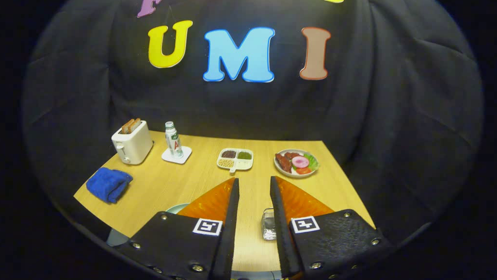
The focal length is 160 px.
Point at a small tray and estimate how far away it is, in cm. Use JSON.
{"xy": [233, 163], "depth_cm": 63.3}
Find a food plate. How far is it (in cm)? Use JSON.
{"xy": [294, 174], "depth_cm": 55.5}
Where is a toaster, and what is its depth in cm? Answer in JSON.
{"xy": [135, 143], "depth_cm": 54.2}
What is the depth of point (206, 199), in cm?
9.6
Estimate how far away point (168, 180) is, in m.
0.512
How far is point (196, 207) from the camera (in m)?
0.085
